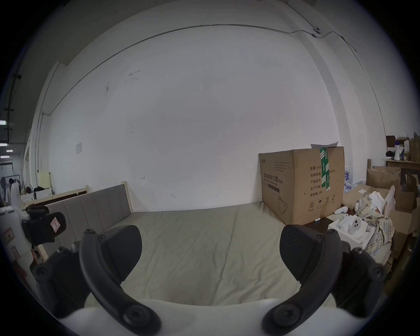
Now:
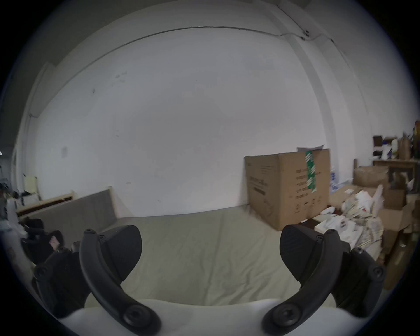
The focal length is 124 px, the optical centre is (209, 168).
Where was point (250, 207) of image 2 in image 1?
[264, 204]
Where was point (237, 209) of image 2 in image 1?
[251, 206]
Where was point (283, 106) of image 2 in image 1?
[297, 103]
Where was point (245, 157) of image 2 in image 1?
[259, 154]
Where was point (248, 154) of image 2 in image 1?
[262, 150]
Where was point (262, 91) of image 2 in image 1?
[276, 87]
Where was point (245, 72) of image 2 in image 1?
[258, 68]
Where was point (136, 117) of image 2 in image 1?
[151, 114]
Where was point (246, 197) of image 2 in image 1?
[260, 194]
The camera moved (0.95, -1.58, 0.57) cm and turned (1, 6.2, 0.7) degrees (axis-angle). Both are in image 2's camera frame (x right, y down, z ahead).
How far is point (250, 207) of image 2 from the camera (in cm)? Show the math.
In image 1: (264, 204)
Lens distortion: too large to triangulate
Depth: about 115.3 cm
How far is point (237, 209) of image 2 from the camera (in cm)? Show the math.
In image 1: (251, 206)
Lens distortion: small
With the camera's turn undone = (251, 206) rotated by (-1, -6.2, -0.7) degrees = (237, 207)
Parallax in y = 207 - 209 = -2 px, too small to triangulate
Depth: about 115.7 cm
